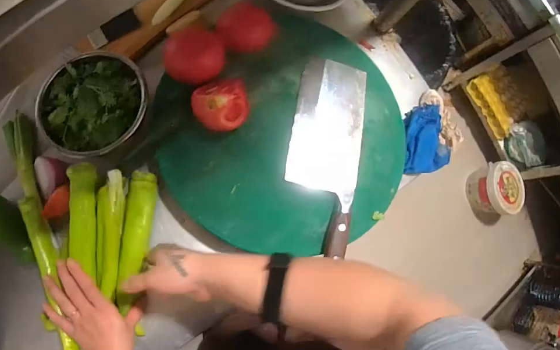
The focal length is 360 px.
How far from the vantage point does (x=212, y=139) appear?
53.2 cm

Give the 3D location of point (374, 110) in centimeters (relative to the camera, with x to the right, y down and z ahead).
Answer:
(16.1, -11.4, 59.2)

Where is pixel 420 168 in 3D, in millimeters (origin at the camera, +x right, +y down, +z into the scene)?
(266, -24, 646)

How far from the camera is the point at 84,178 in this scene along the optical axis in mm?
428

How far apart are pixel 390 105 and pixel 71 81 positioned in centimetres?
52.2

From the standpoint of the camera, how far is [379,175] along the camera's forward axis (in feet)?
1.900

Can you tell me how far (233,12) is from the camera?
545 mm

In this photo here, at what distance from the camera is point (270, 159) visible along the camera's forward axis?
1.778 ft

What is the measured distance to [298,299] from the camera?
0.315 metres

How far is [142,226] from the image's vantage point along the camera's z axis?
0.473m

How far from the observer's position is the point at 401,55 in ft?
2.316

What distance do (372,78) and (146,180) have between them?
417 millimetres

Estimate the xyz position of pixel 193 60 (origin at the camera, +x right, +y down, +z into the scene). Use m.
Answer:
(-0.121, -0.176, 0.508)

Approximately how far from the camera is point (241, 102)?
0.515m
